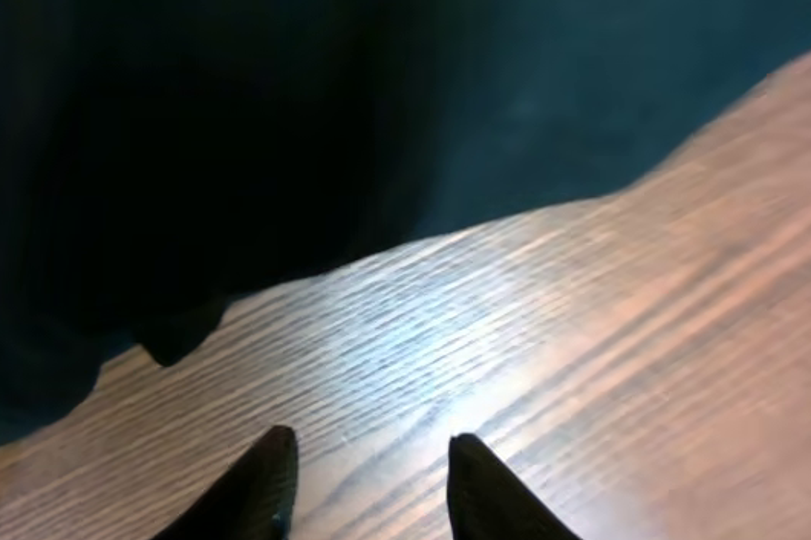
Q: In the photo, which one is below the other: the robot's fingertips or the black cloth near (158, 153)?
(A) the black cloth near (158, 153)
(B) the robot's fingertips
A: B
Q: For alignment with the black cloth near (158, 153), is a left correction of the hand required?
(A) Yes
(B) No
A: A
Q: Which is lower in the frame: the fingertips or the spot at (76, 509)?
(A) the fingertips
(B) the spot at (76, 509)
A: B
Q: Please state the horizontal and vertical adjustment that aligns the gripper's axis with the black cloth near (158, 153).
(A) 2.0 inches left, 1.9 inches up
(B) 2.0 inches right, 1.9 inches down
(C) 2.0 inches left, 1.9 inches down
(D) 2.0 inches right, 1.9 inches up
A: A
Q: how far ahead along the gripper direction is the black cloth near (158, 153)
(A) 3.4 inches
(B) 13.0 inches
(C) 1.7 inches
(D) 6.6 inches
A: C
